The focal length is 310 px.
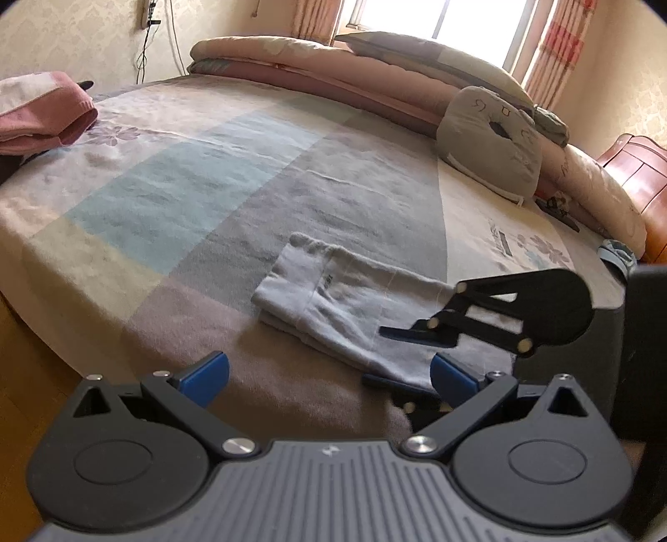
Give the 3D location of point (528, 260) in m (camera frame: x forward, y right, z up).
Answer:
(0.438, 0.326, 0.034)

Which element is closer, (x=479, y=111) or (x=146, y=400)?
(x=146, y=400)

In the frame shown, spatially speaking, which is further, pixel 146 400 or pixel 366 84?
pixel 366 84

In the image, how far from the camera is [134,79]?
1.097 meters

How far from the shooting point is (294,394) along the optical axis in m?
0.192

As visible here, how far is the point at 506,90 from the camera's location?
73.9 centimetres

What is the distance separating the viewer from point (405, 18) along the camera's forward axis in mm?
1840

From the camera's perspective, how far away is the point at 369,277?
0.278 meters

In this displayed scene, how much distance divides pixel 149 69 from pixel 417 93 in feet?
4.570

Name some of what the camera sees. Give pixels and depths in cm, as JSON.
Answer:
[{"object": "bed", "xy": [175, 195], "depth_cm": 30.6}, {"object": "grey garment", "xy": [333, 308], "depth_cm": 23.8}]

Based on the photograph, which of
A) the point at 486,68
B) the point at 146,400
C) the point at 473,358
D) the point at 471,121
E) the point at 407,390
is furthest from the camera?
the point at 486,68

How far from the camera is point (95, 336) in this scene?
0.600ft

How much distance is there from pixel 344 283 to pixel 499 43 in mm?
2838

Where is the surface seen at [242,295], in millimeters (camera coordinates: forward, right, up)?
(238, -69, -11)

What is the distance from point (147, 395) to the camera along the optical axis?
0.079 m

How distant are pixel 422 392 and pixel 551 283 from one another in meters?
0.110

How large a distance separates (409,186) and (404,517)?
0.496 metres

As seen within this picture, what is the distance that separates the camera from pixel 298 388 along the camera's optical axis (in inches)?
7.68
